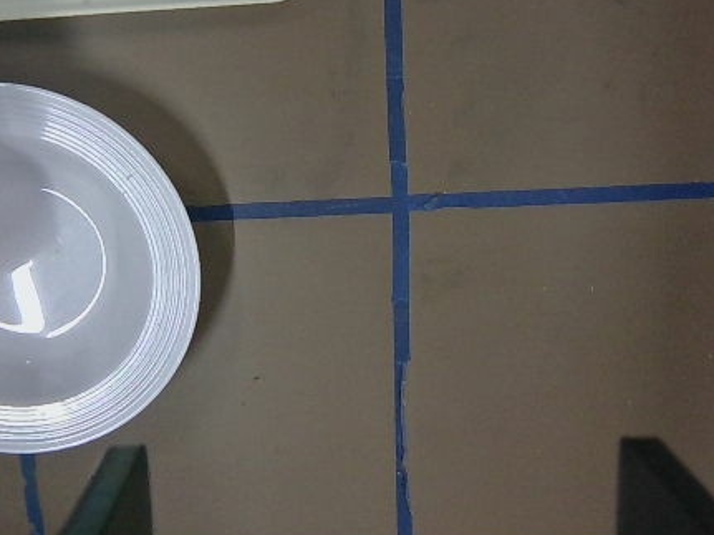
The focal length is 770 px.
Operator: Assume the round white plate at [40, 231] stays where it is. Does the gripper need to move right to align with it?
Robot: No.
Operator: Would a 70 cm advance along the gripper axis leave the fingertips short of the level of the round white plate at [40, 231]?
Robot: No.
